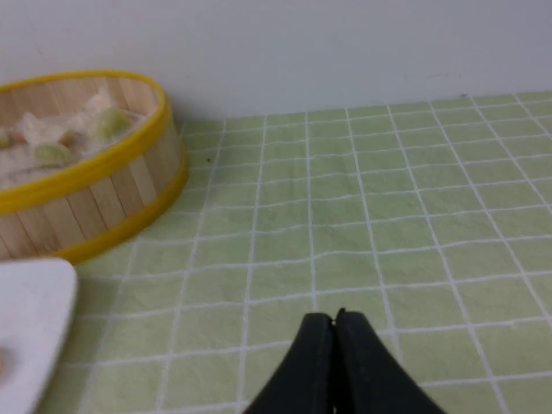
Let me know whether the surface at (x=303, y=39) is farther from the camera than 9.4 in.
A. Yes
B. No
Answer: A
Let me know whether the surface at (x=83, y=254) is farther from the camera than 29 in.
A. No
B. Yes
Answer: A
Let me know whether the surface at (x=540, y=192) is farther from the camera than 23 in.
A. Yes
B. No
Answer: B
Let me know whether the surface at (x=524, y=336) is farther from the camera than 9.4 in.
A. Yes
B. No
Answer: B
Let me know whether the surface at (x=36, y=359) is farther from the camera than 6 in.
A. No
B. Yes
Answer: B
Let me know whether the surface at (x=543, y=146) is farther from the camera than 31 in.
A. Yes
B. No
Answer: B
